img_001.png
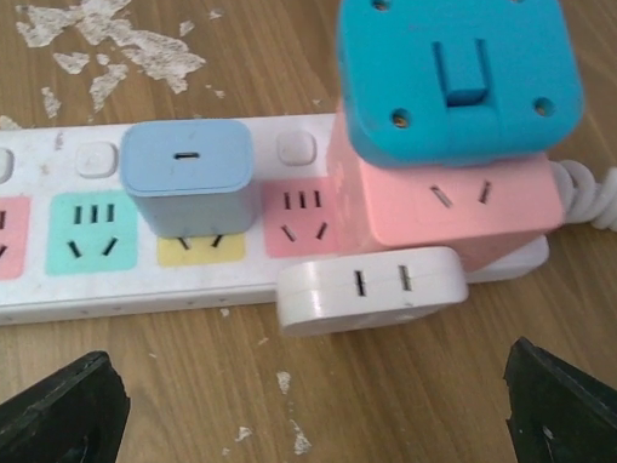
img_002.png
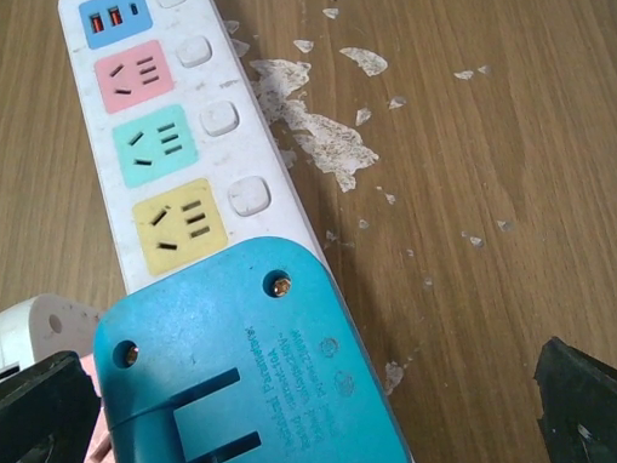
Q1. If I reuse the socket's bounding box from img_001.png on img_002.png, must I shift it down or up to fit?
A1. Up.

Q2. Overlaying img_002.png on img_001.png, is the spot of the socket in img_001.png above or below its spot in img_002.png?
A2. Below.

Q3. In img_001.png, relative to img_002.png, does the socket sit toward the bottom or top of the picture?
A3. Bottom.

